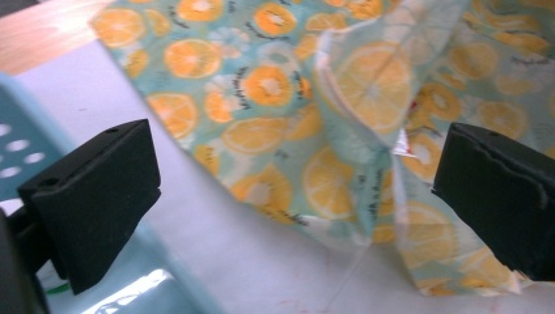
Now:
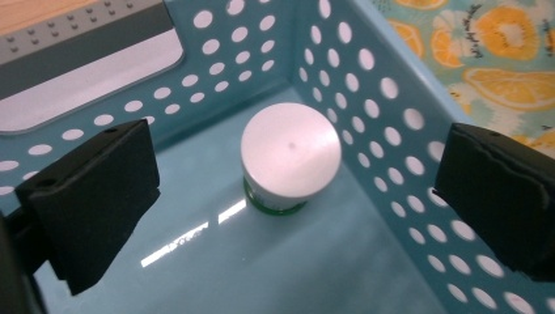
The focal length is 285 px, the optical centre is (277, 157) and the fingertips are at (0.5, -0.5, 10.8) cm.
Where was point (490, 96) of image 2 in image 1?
[233, 146]
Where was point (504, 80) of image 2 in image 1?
[248, 130]
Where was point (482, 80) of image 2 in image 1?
[233, 133]
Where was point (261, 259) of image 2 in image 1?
out of view
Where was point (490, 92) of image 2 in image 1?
[233, 142]
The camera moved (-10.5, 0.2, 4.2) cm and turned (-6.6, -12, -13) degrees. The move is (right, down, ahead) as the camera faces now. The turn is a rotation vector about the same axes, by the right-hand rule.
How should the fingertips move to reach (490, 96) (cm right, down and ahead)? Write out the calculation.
Match in image 1: (233, 146)
Lens distortion: small
Corrected for the turn = (233, 146) rotated by (6.6, 12, 13) degrees = (300, 110)
Disparity in x = 300 - 490 = -190 px
Pixels from centre = 300 - 277 = 23 px
Depth = (focal length * move right - pixels from centre * move ahead) / disparity = (285 * (-10.5) - 23 * 4.2) / (-190) = (-2992.5 - 96.6) / (-190) = -3089.1 / (-190) = 16.3 cm
Right of the camera = (x - centre x) * depth / focal length = (490 - 277) * 16.3 / 285 = 12.2 cm
Down from the camera = (y - centre y) * depth / focal length = (96 - 157) * 16.3 / 285 = -3.5 cm
From the fingertips = (right, down, depth) - fingertips = (12.2, -3.5, 16.3) - (0.5, -0.5, 10.8) = (11.7, -3.0, 5.5) cm
If I closed now, would that point be between the fingertips? no
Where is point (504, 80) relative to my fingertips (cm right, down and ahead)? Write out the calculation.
Match in image 1: (248, 130)
Lens distortion: small
Corrected for the turn = (248, 130) rotated by (6.6, 12, 13) degrees = (318, 97)
Disparity in x = 318 - 504 = -186 px
Pixels from centre = 318 - 277 = 41 px
Depth = (focal length * move right - pixels from centre * move ahead) / disparity = (285 * (-10.5) - 41 * 4.2) / (-186) = (-2992.5 - 172.2) / (-186) = -3164.7 / (-186) = 17.0 cm
Right of the camera: about 13.7 cm
Down from the camera: about -4.6 cm
From the fingertips = (right, down, depth) - fingertips = (13.7, -4.6, 17.0) - (0.5, -0.5, 10.8) = (13.2, -4.1, 6.2) cm
If I closed now, would that point be between the fingertips? no
